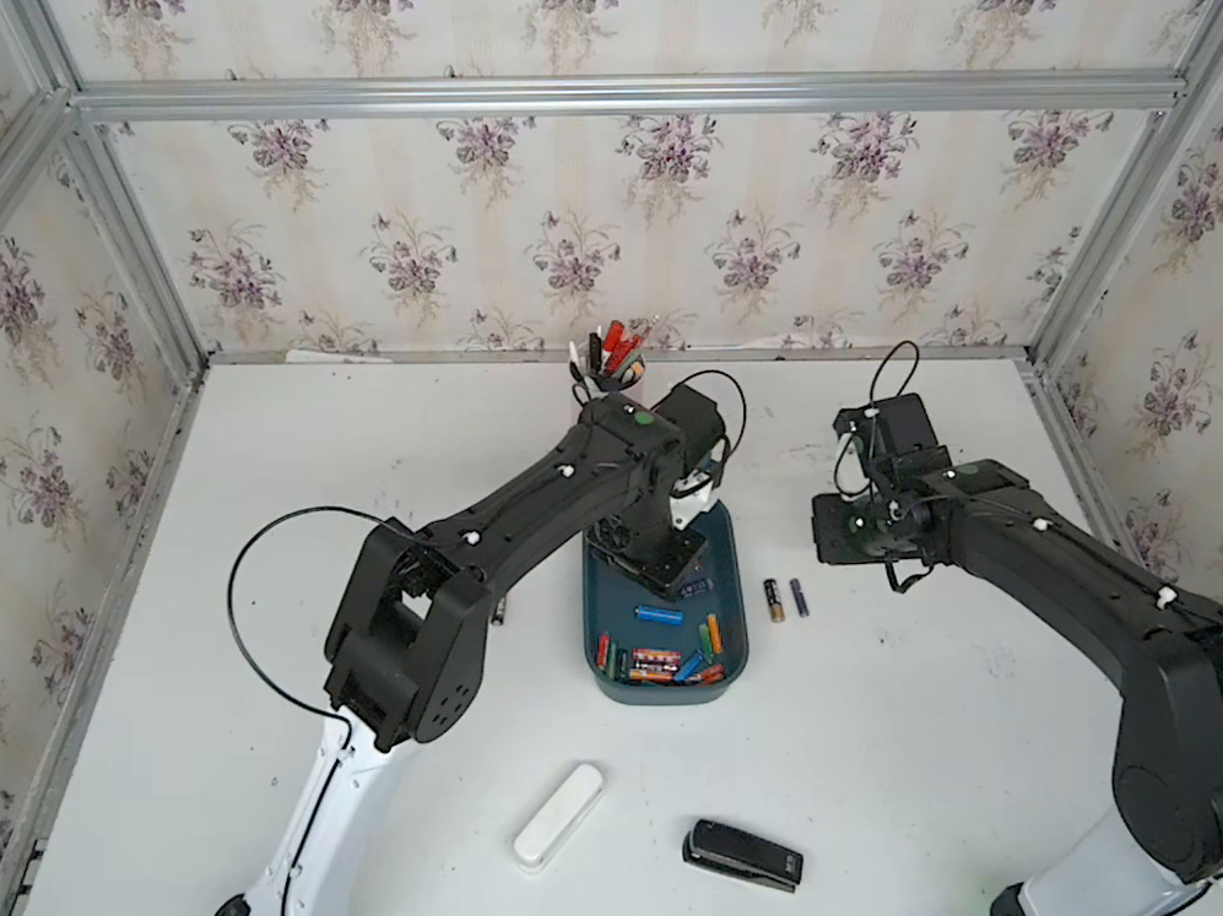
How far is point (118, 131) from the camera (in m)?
1.00
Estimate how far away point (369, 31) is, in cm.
93.7
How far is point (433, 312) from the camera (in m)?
1.22
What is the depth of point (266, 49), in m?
0.94
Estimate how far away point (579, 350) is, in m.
1.07
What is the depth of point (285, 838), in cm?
63.0
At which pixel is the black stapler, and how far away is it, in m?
(710, 844), 0.797 m
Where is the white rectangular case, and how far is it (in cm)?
(575, 793), 82.7 cm
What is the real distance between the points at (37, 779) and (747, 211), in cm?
100.4
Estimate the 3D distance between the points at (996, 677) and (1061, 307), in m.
0.54
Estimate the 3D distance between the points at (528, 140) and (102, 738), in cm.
78.1
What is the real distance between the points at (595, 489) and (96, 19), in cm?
73.1
